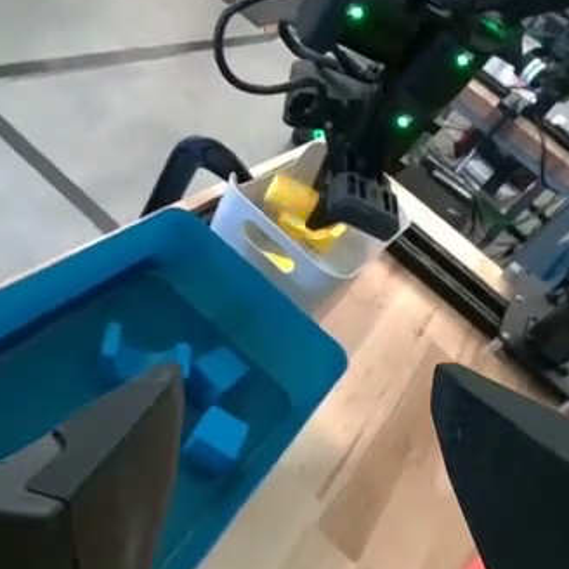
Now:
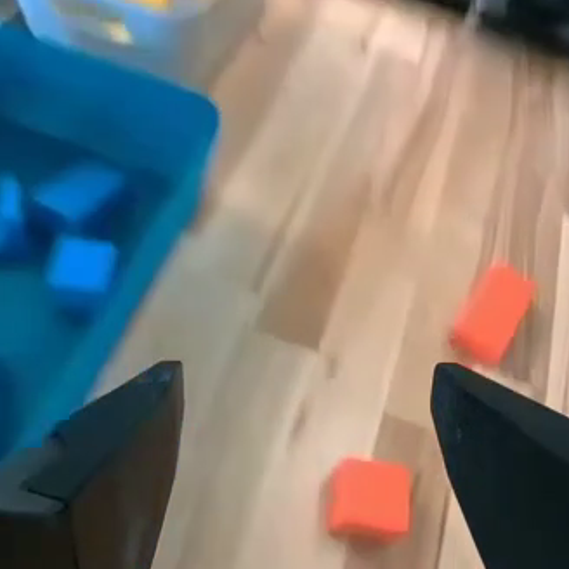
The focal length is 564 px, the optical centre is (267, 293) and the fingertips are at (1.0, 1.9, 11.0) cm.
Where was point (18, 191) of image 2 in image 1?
[189, 354]
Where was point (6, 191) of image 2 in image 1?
[182, 351]
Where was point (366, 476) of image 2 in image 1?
out of view
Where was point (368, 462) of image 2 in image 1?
out of view
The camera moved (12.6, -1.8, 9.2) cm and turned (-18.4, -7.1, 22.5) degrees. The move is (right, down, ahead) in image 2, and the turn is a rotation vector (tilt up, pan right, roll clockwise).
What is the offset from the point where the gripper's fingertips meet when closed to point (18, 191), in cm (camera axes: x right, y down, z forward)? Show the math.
Same point in image 1: (189, 354)
Lens distortion: small
Without the rotation = (189, 354) rotated by (18.4, 7.1, -22.5) degrees = (251, 187)
Shift in x = 251 − 18 = 233 px
Pixels from centre = 251 − 267 = -16 px
Depth = (focal length × move right − pixels from centre × move ahead) ÷ shift = (564 × 12.6 − (-16) × 9.2) ÷ 233 = (7106.4 − (-147.2)) ÷ 233 = 7253.6 ÷ 233 = 31.1 cm
Right of the camera = (x − centre x) × depth ÷ focal length = (18 − 267) × 31.1 ÷ 564 = -13.7 cm
Down from the camera = (y − centre y) × depth ÷ focal length = (191 − 293) × 31.1 ÷ 564 = -5.6 cm
Offset = (right, down, depth) − fingertips = (-13.7, -5.6, 31.1) − (1.0, 1.9, 11.0) = (-14.7, -7.5, 20.1) cm
Would the fingertips close on that exact spot? no
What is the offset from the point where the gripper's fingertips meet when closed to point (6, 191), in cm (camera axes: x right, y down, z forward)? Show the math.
Same point in image 1: (182, 351)
Lens distortion: small
Without the rotation = (182, 351) rotated by (18.4, 7.1, -22.5) degrees = (244, 187)
Shift in x = 244 − 6 = 238 px
Pixels from centre = 244 − 267 = -23 px
Depth = (focal length × move right − pixels from centre × move ahead) ÷ shift = (564 × 12.6 − (-23) × 9.2) ÷ 238 = (7106.4 − (-211.6)) ÷ 238 = 7318 ÷ 238 = 30.7 cm
Right of the camera = (x − centre x) × depth ÷ focal length = (6 − 267) × 30.7 ÷ 564 = -14.2 cm
Down from the camera = (y − centre y) × depth ÷ focal length = (191 − 293) × 30.7 ÷ 564 = -5.6 cm
Offset = (right, down, depth) − fingertips = (-14.2, -5.6, 30.7) − (1.0, 1.9, 11.0) = (-15.2, -7.5, 19.7) cm
Would the fingertips close on that exact spot? no
